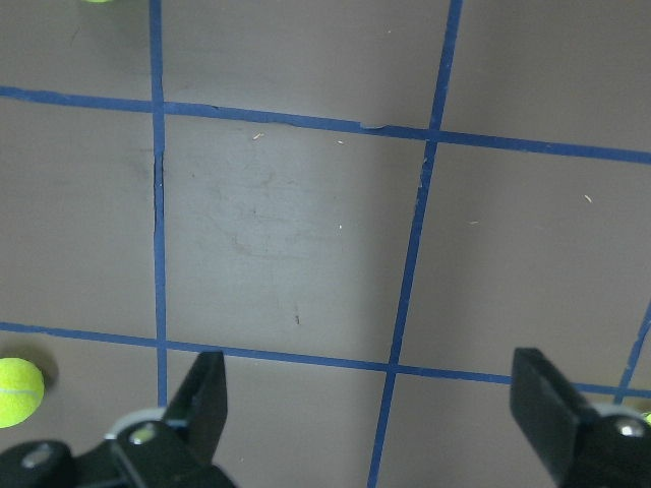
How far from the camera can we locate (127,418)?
1.712 ft

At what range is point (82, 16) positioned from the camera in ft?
1.272

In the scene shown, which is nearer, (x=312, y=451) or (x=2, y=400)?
(x=2, y=400)

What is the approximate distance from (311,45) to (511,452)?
0.469m

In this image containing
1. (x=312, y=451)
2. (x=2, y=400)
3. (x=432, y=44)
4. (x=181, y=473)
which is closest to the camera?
(x=181, y=473)

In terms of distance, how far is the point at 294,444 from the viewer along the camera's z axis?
20.82 inches

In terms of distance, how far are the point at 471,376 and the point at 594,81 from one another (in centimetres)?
29.9

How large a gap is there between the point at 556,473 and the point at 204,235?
0.385m

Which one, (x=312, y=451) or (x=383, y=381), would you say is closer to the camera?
(x=383, y=381)

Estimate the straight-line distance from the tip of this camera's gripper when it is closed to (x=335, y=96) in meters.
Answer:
0.294

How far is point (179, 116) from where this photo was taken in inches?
16.24

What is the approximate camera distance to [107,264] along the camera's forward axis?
46.2 cm

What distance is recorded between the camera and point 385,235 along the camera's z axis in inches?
17.48

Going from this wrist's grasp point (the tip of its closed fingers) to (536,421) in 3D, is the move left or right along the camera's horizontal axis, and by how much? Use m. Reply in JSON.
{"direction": "right", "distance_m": 0.042}

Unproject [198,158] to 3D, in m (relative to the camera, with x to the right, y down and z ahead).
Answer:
(-0.120, -0.075, 0.424)

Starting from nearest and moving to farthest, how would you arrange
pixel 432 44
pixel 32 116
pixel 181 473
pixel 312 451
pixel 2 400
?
pixel 181 473, pixel 432 44, pixel 32 116, pixel 2 400, pixel 312 451

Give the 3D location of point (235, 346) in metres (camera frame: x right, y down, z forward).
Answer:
(-0.101, 0.107, 0.489)

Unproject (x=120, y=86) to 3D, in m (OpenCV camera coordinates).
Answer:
(-0.182, -0.133, 0.405)

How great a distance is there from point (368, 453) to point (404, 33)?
432 mm

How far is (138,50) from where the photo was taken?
0.395m

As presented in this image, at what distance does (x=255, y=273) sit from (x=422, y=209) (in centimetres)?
17.0

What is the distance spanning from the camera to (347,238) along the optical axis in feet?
1.462

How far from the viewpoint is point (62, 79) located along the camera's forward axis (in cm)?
40.5

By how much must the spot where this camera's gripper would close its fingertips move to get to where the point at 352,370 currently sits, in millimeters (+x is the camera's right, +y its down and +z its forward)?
(8, 95, 335)

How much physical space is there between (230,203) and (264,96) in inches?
4.01

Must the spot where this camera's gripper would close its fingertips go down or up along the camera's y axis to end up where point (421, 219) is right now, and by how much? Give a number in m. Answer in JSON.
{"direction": "up", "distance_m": 0.060}

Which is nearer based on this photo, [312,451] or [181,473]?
[181,473]
